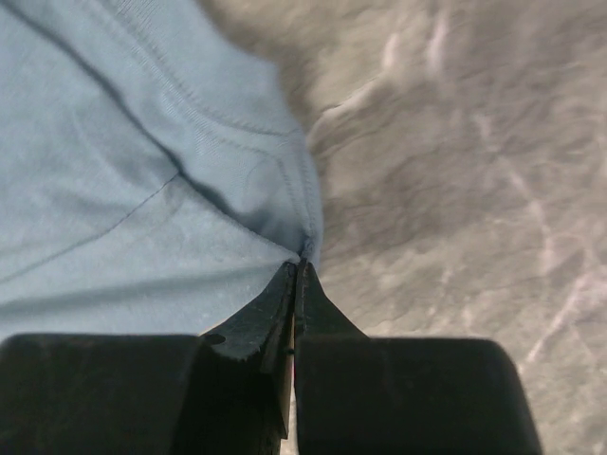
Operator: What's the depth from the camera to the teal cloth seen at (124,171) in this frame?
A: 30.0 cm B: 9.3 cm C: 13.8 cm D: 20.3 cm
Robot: C
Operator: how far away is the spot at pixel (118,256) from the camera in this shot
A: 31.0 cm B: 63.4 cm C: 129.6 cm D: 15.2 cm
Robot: D
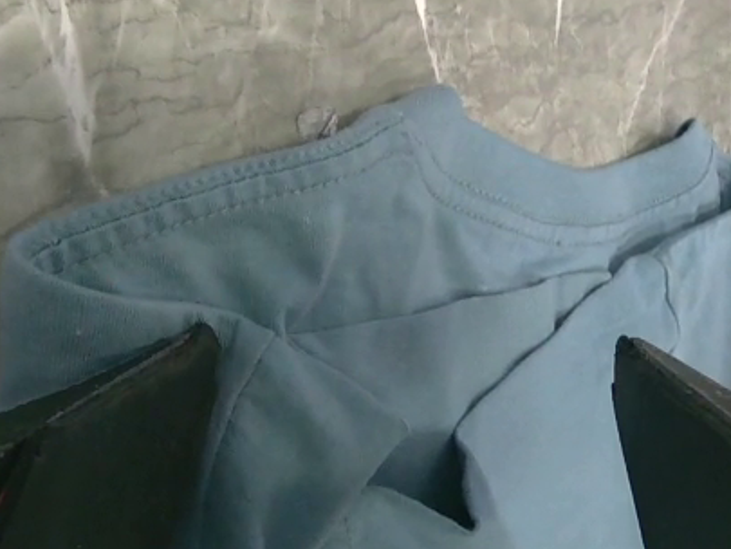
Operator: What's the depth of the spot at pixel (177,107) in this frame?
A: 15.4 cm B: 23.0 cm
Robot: A
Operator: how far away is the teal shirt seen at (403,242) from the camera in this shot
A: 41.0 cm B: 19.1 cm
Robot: B
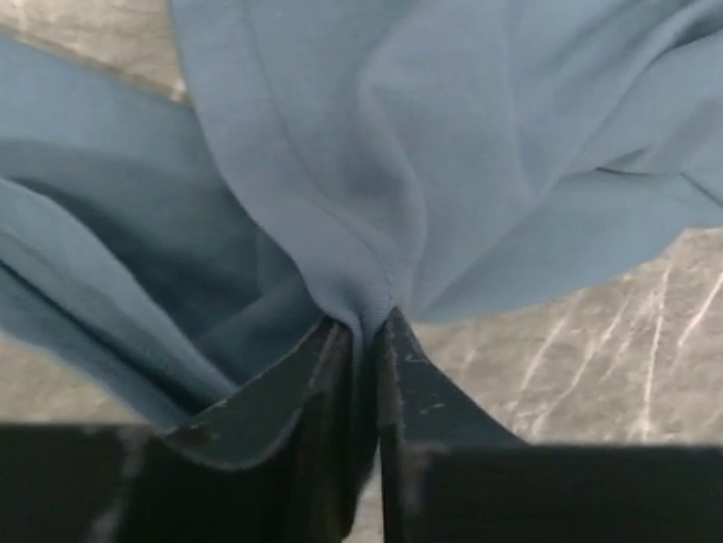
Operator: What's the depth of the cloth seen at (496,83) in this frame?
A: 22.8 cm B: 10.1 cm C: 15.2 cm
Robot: A
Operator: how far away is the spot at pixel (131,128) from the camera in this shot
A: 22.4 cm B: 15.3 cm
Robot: A
